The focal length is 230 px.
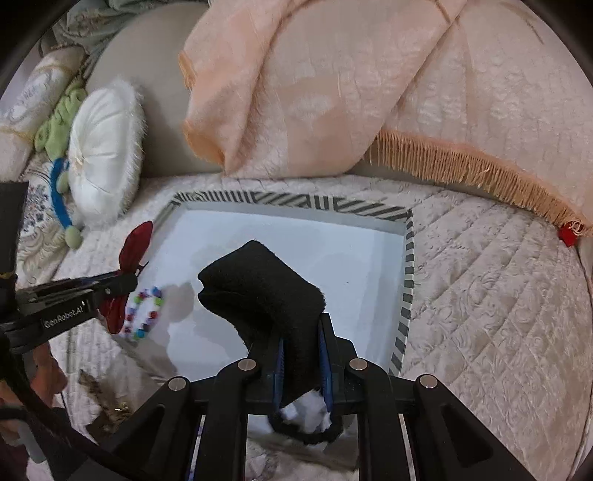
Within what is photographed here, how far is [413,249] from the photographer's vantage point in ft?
0.569

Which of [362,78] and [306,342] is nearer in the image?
[306,342]

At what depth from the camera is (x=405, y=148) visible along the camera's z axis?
0.229 meters

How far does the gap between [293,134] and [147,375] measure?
13.82 inches

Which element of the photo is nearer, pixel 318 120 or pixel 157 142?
pixel 318 120

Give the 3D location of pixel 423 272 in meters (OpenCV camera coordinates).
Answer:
(0.122, 0.010, 0.200)

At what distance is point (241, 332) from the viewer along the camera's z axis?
0.133 m

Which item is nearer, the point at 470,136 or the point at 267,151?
the point at 470,136

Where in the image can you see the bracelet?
(143, 313)

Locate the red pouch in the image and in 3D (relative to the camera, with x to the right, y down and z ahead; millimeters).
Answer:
[135, 244], at (-146, -16, 169)

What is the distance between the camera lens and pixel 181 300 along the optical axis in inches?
9.21

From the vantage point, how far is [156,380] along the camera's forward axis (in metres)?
0.183

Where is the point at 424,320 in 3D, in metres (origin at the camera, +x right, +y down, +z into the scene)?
(0.110, 0.051, 0.173)

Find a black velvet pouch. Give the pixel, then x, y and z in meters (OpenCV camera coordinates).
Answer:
(259,289), at (-0.019, 0.014, 0.115)

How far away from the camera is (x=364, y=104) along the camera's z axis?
202mm

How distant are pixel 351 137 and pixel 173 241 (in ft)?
0.917

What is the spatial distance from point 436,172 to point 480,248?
0.354 ft

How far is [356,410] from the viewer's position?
0.062 meters

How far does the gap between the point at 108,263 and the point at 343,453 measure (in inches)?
18.11

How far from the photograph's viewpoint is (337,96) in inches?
8.35
